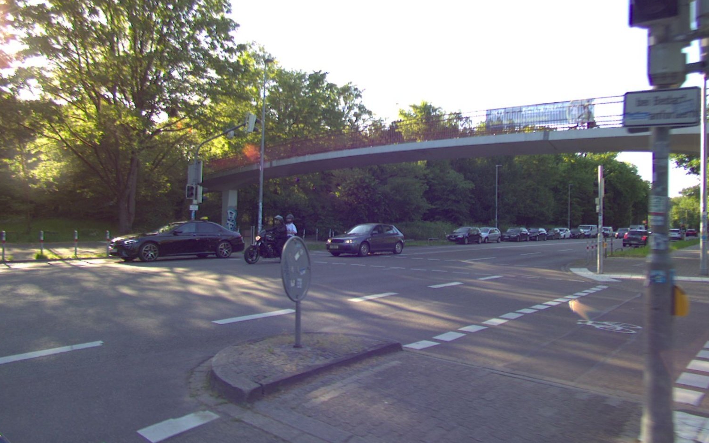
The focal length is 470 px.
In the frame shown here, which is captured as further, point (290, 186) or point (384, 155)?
point (290, 186)

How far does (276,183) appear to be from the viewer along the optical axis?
4715 cm

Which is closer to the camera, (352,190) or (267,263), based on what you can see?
(267,263)

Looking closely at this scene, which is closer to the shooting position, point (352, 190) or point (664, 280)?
point (664, 280)

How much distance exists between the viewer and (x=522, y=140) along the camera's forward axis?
22.0 metres

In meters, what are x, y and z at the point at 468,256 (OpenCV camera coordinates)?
(4.88, 1.45, 19.85)

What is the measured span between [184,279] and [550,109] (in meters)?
17.3

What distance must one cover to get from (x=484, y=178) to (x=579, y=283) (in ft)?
176

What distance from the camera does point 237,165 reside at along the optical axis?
3587cm

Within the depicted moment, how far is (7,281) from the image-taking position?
9.65m

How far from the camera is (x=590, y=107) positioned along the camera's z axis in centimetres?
1973

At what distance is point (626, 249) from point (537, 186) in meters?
44.4

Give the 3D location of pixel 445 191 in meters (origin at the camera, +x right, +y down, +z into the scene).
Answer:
(10.12, -3.22, 51.40)

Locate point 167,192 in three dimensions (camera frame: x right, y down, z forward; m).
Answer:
(-15.34, -2.36, 38.79)

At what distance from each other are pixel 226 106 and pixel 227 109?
7.01m

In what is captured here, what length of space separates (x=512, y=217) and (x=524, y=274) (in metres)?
52.1

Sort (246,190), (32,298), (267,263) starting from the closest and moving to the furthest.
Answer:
(32,298)
(267,263)
(246,190)

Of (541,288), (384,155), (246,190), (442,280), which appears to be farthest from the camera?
(246,190)

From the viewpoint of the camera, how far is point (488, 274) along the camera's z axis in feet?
45.2

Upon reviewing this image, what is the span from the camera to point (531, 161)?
217ft

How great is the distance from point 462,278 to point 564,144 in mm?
12156

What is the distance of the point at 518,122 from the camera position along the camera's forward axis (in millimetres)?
21660

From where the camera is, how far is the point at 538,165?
218 feet
